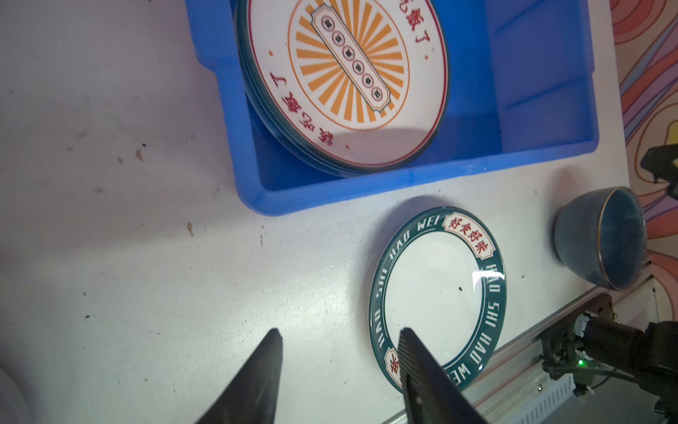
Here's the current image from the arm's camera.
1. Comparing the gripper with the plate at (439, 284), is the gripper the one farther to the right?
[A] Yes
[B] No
[B] No
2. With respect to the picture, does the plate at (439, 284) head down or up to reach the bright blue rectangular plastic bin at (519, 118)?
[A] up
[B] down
[A] up
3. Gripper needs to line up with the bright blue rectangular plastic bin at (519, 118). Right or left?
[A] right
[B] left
[A] right
